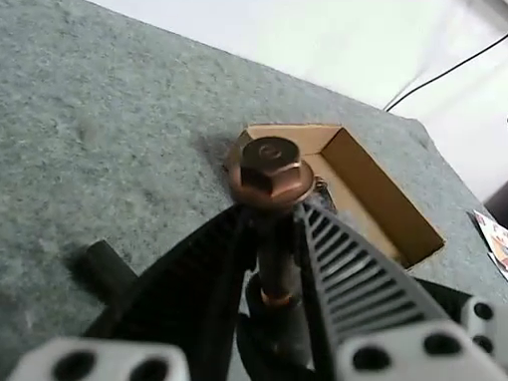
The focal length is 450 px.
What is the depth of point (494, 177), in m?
1.296
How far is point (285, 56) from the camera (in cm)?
59.2
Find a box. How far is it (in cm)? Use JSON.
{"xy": [370, 200], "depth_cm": 44.9}
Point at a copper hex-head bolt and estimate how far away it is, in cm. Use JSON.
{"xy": [270, 178], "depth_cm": 10.0}
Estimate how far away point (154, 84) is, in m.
0.395
